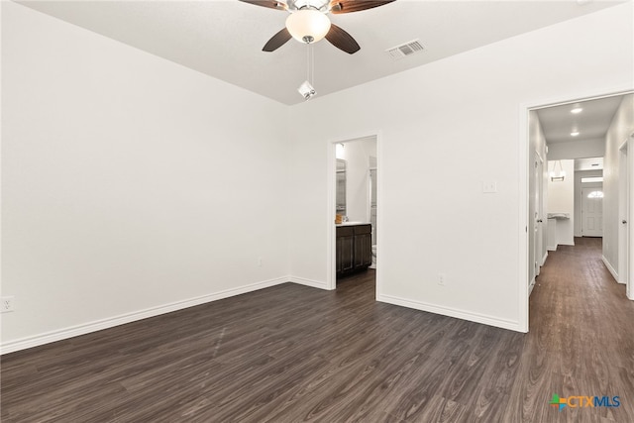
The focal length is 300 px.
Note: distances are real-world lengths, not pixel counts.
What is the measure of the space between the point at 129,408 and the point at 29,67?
9.14ft

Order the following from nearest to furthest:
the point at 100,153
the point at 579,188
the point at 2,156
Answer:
the point at 2,156 → the point at 100,153 → the point at 579,188

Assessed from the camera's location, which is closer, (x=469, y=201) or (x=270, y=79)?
(x=469, y=201)

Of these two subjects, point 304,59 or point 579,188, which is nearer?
point 304,59

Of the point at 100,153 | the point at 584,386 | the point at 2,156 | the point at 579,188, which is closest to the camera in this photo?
the point at 584,386

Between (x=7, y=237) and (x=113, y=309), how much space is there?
3.47ft

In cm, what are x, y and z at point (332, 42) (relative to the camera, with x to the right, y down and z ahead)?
(13, -138, 248)

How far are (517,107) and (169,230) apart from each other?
381 cm

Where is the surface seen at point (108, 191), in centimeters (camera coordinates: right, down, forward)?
(-203, -19, 295)

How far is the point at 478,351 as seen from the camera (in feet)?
8.07

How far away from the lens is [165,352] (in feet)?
8.11

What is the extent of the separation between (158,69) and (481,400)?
410cm

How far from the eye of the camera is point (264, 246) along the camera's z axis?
14.8 ft

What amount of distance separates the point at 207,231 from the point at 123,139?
1.36m

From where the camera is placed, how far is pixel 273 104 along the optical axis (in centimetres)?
465

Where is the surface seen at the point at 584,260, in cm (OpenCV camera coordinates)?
(583, 106, 662)

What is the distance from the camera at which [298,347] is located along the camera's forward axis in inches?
100

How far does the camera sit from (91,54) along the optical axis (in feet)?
9.33

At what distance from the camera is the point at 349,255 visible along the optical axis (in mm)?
5094

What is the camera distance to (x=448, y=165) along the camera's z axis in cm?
331

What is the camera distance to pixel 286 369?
2199 millimetres

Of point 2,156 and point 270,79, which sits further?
point 270,79

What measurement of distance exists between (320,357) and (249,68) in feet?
10.4
